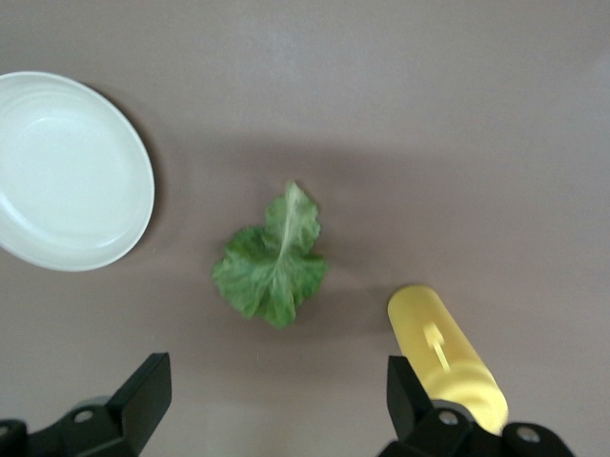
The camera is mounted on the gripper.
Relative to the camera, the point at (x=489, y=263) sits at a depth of 41.9cm.
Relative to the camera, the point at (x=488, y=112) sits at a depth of 36.5cm.
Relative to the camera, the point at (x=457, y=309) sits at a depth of 43.9cm.
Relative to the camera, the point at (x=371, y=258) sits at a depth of 41.7cm.
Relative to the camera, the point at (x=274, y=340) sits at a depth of 45.3cm.
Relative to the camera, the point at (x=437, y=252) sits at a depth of 41.4cm.
